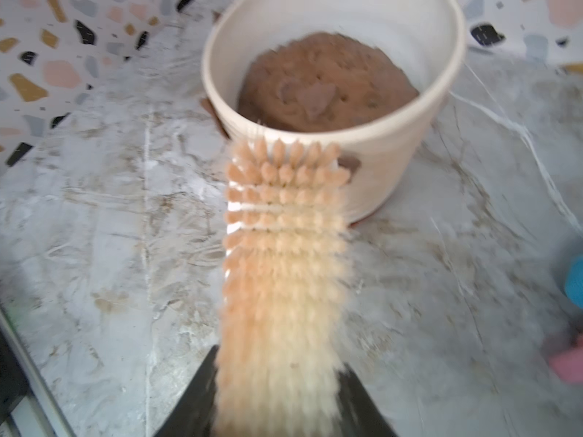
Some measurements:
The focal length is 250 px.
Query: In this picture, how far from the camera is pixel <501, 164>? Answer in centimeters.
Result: 32.4
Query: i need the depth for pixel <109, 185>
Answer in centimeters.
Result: 38.2
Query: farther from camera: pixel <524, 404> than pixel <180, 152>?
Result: no
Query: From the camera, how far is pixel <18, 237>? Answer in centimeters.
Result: 36.3
